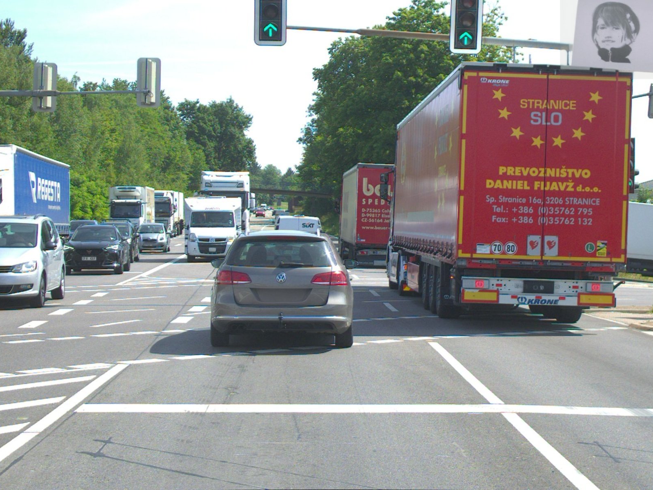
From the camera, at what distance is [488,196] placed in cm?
2037

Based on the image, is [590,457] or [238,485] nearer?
[238,485]

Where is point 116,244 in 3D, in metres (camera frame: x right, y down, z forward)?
(-6.37, -0.02, 42.52)

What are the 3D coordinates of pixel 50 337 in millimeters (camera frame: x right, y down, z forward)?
(-3666, 1226, 18607)

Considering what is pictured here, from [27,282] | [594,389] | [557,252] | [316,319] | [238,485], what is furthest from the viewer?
[27,282]

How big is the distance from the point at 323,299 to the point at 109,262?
1075 inches

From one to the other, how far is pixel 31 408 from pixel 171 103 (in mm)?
27167

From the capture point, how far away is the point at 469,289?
69.1ft

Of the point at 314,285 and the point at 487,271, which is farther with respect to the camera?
the point at 487,271

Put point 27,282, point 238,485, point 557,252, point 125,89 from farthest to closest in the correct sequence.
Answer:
point 125,89 → point 27,282 → point 557,252 → point 238,485

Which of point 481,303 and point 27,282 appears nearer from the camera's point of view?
point 481,303

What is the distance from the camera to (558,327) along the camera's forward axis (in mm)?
21788

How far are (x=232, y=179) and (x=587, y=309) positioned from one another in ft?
152

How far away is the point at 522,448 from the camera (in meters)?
9.59

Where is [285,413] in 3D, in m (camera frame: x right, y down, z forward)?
(-0.34, 1.37, 11.45)

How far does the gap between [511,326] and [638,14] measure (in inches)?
355

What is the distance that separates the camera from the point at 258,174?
6847cm

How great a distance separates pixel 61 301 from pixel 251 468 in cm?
1858

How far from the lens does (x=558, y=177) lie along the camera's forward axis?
2037cm

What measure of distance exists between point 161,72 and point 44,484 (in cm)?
3068

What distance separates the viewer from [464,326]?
71.0 feet

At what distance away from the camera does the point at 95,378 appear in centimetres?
1375

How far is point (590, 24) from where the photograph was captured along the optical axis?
2762 centimetres
